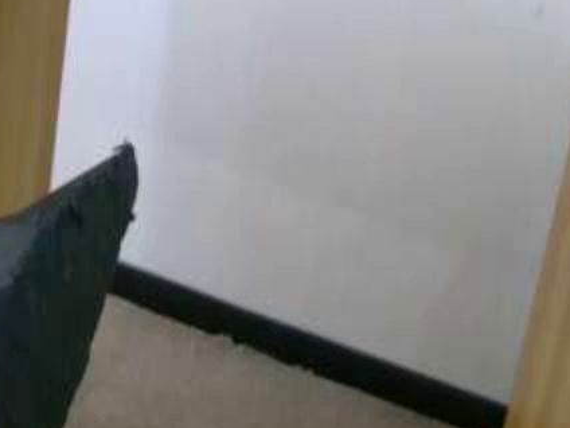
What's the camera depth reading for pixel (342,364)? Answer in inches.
42 inches
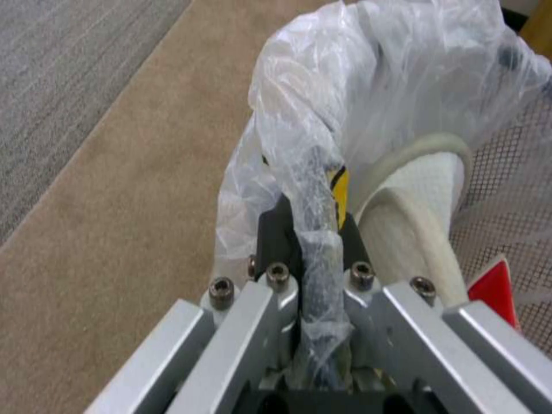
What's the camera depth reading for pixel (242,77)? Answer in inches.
28 inches
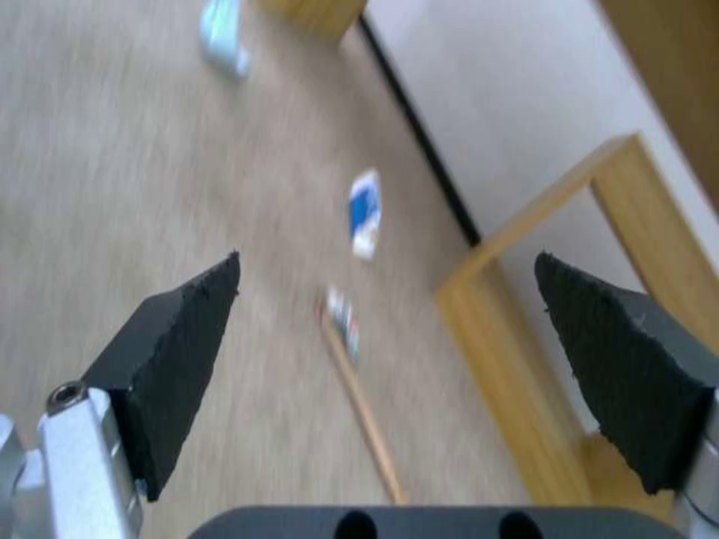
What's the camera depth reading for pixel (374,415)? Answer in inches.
21 inches
